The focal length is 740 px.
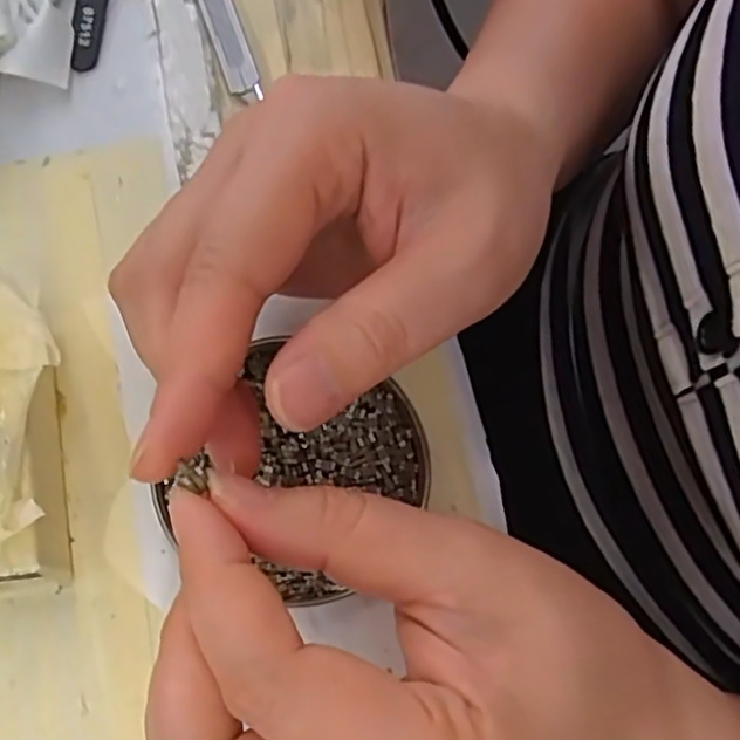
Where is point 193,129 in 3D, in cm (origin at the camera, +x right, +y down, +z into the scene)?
(-6.1, -7.8, 25.9)

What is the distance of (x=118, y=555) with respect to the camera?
20.6 centimetres

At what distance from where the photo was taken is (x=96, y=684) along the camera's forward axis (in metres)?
0.193

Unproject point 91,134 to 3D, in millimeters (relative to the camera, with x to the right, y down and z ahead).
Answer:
(-94, -76, 252)

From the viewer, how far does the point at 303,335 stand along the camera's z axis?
15.6 centimetres

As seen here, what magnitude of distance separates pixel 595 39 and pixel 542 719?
23.5 centimetres

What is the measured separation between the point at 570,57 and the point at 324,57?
0.263 ft

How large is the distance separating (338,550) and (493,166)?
95 mm

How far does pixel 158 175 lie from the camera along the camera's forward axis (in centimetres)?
25.3

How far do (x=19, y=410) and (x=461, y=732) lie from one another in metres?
0.137

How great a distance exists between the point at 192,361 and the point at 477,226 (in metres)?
0.070

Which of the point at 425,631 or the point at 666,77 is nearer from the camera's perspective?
the point at 425,631

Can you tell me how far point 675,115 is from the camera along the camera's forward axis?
25.0 cm

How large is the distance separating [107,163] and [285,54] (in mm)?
71

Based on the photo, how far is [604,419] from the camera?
315 millimetres

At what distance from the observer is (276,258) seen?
0.154m

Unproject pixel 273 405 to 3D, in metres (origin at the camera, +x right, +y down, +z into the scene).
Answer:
(-0.020, 0.008, 0.148)

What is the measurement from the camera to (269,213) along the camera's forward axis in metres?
0.154

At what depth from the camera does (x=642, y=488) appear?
302mm
